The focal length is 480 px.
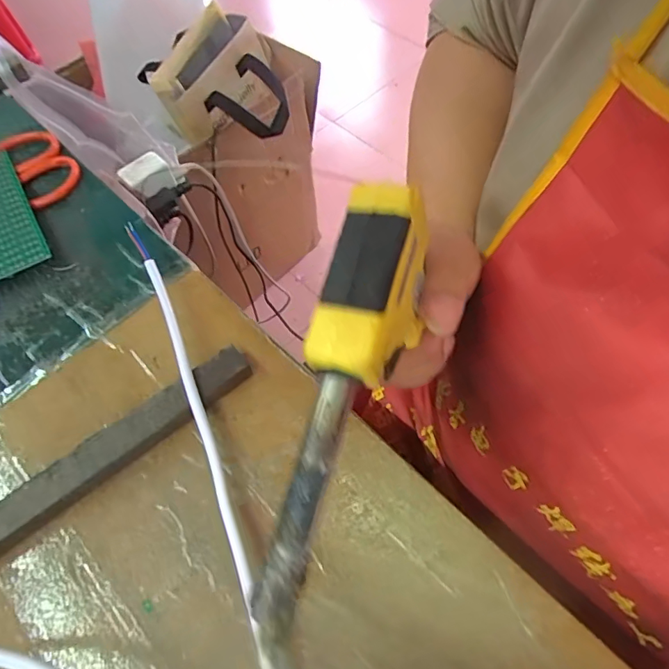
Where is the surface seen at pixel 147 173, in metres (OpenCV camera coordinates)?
(-0.180, -0.154, 0.464)

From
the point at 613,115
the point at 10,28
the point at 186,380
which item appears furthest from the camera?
the point at 10,28

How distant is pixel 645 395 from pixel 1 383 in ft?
1.164

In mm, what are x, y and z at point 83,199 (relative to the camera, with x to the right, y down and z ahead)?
(-195, -105, 375)

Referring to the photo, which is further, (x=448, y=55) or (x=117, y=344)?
(x=448, y=55)

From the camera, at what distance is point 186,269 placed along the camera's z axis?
341 millimetres

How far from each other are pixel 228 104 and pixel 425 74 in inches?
20.68

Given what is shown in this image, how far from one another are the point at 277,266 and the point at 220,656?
3.315 ft

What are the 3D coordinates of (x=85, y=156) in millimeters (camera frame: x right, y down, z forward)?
(-255, -182, 496)

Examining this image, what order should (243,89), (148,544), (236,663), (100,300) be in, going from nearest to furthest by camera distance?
(236,663), (148,544), (100,300), (243,89)

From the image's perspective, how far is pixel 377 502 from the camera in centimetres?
26.3

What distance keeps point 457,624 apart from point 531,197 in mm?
214

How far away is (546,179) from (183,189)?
35.1 centimetres

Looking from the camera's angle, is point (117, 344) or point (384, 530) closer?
point (384, 530)

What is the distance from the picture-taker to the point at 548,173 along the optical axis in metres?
0.236

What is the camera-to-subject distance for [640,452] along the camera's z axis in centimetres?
21.1

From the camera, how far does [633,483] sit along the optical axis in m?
0.211

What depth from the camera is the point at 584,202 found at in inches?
8.55

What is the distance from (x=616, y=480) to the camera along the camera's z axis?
0.704ft

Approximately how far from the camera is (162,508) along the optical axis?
26.4cm

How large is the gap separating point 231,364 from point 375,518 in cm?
11.9

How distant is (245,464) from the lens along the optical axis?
0.274 meters

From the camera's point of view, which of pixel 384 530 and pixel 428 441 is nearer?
pixel 384 530
